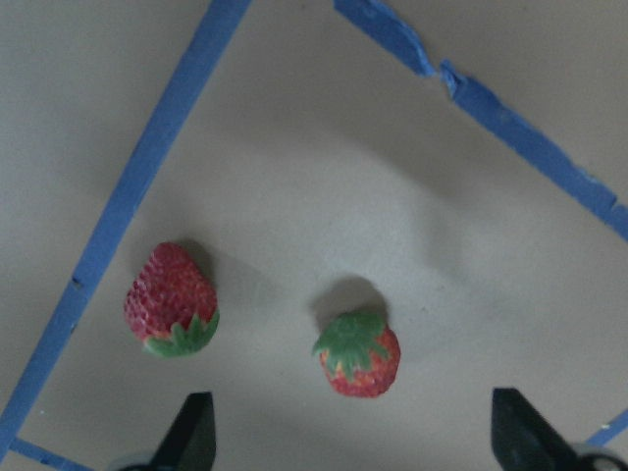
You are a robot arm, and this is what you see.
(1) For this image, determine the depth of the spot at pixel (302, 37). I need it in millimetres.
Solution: I'd estimate 139 mm.
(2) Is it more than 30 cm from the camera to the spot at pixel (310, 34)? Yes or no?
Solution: no
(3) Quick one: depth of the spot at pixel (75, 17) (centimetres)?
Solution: About 13.7 cm from the camera.
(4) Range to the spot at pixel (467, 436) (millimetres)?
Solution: About 209 mm from the camera.
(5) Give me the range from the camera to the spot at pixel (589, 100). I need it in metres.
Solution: Estimated at 0.148 m.
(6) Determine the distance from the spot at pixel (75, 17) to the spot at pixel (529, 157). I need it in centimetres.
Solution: Approximately 15.2 cm.
